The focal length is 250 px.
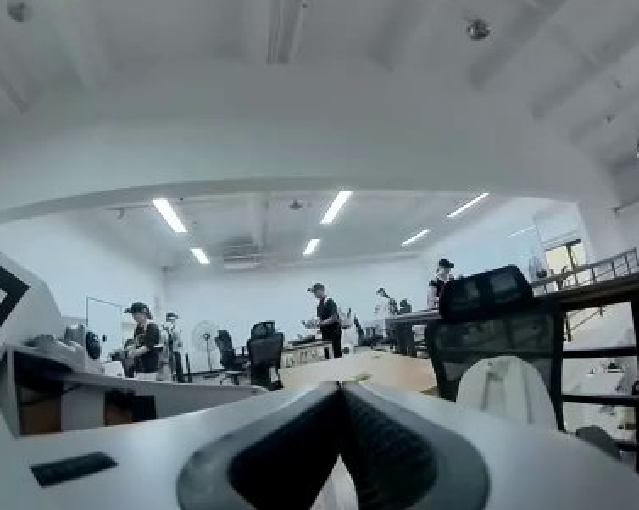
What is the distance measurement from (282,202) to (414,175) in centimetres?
308.6

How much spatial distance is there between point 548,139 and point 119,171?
5.527 m

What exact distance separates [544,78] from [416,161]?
8.994ft

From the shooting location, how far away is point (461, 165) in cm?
240.2

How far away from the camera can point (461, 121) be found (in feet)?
8.403

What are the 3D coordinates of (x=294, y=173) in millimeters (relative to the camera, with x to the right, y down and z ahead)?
(-198, -624, 1920)

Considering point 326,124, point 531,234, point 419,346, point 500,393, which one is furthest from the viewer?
point 531,234

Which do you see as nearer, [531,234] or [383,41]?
[383,41]

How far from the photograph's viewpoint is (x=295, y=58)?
219.1cm

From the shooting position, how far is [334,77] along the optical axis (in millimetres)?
2248

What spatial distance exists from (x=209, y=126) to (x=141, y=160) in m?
0.589

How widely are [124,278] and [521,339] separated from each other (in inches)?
223.70

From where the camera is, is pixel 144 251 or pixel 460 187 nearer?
pixel 460 187

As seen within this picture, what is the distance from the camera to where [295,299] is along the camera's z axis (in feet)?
19.075

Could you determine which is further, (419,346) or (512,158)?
(512,158)

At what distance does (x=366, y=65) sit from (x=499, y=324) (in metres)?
2.810

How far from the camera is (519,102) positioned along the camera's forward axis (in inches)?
115.66

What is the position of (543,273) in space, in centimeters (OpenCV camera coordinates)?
(420.7, 33.9, 384.3)

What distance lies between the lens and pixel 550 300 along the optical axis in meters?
0.689

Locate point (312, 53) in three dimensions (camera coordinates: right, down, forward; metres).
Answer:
(-0.095, -2.035, 2.213)

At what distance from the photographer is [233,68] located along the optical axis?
2032 millimetres

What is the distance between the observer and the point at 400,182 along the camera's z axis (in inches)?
87.04

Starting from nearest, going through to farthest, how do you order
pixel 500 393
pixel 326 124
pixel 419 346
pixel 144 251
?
pixel 500 393 < pixel 419 346 < pixel 326 124 < pixel 144 251
